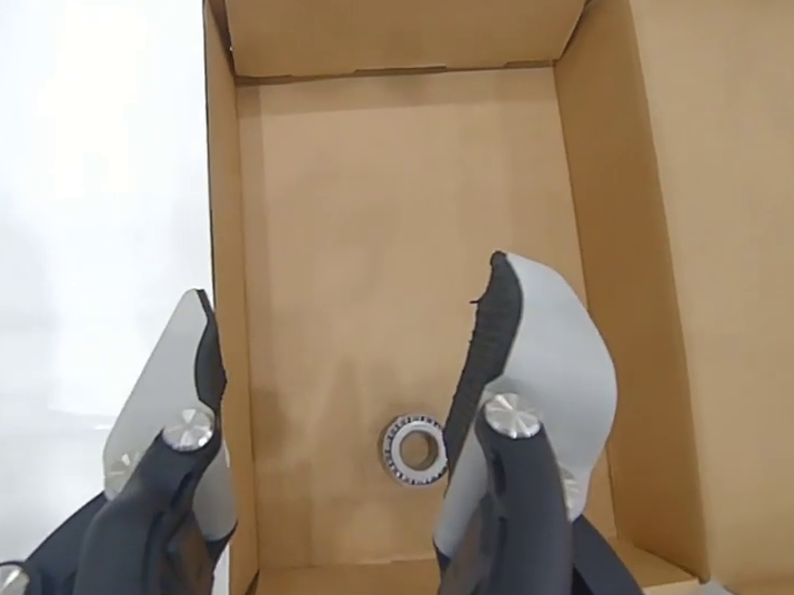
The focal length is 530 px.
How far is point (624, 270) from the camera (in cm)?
27.2
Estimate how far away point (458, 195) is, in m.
0.309
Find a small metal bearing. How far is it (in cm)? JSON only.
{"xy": [406, 427], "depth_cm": 27.7}
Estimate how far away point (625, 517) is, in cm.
27.2
